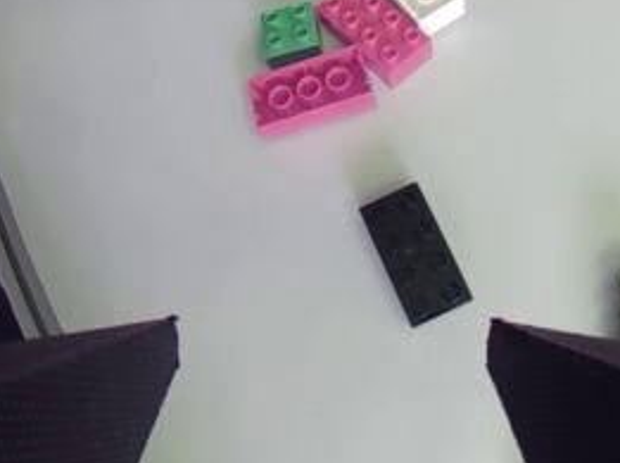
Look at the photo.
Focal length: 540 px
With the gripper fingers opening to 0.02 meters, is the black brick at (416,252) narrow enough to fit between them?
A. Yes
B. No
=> B
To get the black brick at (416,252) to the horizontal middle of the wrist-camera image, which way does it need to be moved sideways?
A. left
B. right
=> A
